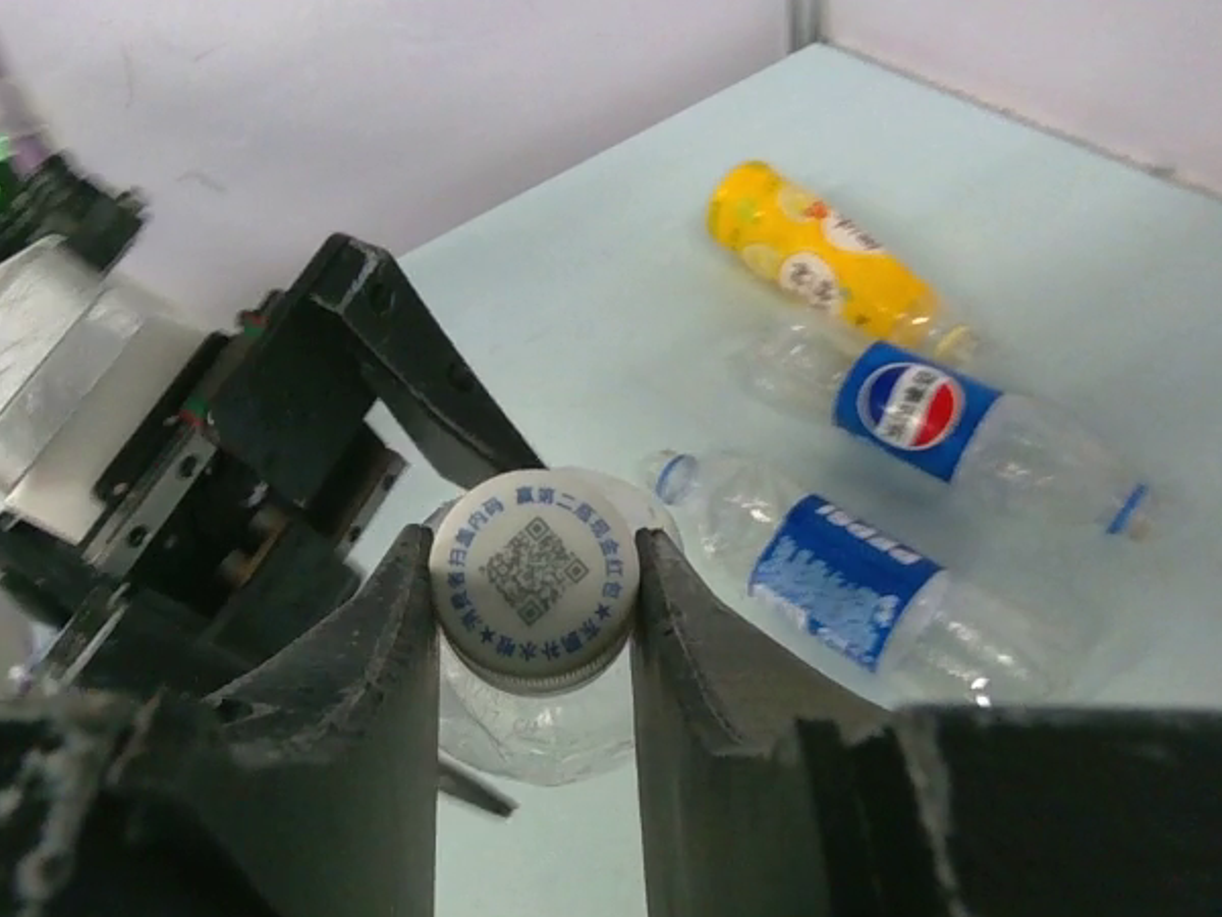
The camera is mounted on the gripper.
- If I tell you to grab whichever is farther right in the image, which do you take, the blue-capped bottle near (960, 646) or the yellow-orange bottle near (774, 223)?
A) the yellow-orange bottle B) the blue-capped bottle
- B)
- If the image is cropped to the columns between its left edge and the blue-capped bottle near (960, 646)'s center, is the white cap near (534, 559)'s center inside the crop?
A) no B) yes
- B)
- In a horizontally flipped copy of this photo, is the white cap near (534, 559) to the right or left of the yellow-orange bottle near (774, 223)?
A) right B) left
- A)
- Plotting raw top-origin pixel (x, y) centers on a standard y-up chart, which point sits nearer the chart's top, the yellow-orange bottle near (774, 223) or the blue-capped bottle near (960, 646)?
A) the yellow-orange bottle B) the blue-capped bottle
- B)
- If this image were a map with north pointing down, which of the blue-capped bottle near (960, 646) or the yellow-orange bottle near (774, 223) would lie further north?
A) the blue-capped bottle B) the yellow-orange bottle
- A)
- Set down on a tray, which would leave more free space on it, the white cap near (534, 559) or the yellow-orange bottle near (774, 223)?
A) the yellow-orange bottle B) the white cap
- B)
